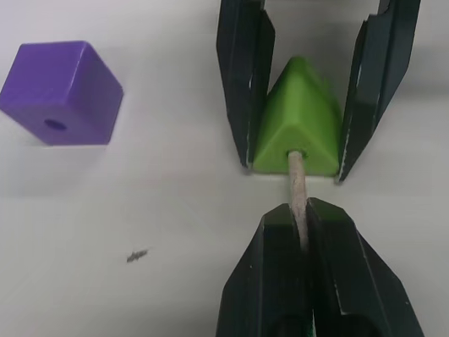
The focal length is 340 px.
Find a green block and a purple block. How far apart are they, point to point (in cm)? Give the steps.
Green block: pixel (302, 114), depth ≈ 10.6 cm
Purple block: pixel (60, 91), depth ≈ 11.4 cm
Difference across the image ≈ 8.3 cm
Depth difference = 11.4 − 10.6 = 0.8 cm
Distance = √(difference across the image² + depth difference²) = √(8.3² + 0.8²) = 8.3 cm
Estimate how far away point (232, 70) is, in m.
0.107
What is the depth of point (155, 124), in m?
0.140
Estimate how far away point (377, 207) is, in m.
0.114
